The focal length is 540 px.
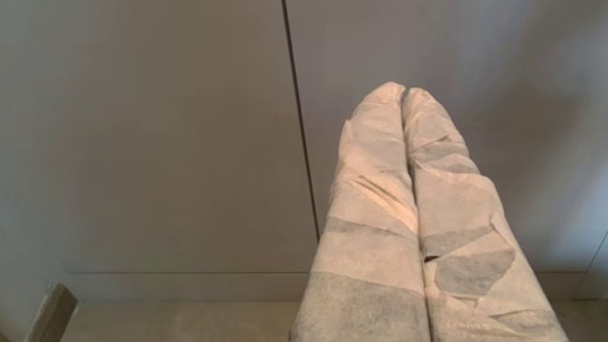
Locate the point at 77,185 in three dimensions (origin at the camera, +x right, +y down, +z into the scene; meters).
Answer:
(-0.310, 0.019, 0.778)

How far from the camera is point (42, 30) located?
581 millimetres

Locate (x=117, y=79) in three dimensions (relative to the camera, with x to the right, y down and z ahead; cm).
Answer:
(-21.1, -10.5, 62.9)

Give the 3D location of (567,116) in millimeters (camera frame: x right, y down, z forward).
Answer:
(325, -67, 635)

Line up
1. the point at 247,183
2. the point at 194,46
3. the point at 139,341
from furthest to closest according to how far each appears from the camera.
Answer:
the point at 139,341 → the point at 247,183 → the point at 194,46

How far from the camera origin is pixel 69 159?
736mm

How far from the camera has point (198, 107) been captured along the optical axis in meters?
0.66

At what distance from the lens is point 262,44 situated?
58.3cm

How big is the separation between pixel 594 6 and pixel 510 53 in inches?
3.81

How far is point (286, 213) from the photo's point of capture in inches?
32.04

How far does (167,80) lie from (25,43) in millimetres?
149

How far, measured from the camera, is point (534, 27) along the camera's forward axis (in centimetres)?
54.4

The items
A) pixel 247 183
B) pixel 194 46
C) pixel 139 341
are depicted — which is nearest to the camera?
pixel 194 46

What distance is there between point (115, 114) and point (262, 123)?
6.92 inches

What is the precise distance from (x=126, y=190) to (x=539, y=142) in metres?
0.56

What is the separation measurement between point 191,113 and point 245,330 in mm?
484

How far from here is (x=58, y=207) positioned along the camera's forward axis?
0.82 meters

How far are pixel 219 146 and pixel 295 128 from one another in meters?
0.10

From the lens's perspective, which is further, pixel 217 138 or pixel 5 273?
pixel 5 273

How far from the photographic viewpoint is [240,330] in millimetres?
997

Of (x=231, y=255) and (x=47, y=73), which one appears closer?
(x=47, y=73)

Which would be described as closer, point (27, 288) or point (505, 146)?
point (505, 146)

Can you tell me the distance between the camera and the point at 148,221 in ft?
2.75
